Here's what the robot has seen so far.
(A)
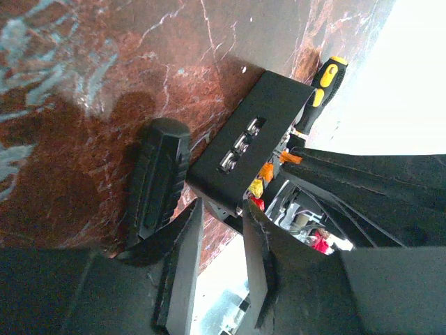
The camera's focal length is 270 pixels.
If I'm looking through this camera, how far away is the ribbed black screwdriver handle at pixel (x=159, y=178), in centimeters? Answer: 9.7
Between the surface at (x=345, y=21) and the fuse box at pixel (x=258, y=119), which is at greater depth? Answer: surface at (x=345, y=21)
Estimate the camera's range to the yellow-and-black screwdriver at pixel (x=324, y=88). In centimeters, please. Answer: 26.8
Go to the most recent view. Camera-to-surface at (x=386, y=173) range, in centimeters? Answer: 12.0
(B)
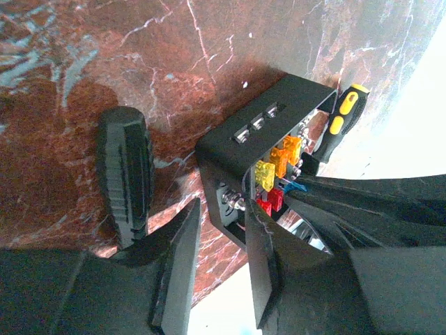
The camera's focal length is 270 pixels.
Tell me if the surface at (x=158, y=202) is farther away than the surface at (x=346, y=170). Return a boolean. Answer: false
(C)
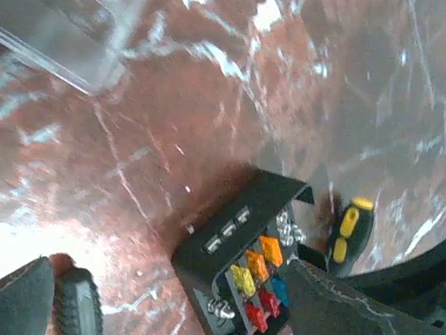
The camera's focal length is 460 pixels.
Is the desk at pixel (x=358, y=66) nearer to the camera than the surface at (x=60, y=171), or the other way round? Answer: surface at (x=60, y=171)
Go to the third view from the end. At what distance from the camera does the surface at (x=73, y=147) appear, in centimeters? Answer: 8.0
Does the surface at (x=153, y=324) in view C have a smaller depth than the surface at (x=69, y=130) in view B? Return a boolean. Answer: false
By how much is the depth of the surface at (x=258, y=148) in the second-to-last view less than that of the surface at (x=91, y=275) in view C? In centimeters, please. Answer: 6.8
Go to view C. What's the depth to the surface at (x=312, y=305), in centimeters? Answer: 11.6
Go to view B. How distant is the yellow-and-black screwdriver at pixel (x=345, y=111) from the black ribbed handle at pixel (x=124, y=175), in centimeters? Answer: 23.0
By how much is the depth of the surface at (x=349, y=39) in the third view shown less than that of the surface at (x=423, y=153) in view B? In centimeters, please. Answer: 29.1
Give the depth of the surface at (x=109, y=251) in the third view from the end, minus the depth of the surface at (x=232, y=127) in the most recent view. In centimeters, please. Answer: -13.9
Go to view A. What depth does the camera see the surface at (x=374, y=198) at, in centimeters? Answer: 11.9
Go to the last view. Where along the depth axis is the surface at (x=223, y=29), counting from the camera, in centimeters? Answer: 23.7
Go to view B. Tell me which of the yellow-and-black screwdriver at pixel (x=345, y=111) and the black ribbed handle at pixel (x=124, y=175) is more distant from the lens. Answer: yellow-and-black screwdriver
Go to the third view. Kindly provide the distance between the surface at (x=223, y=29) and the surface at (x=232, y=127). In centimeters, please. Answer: 5.1
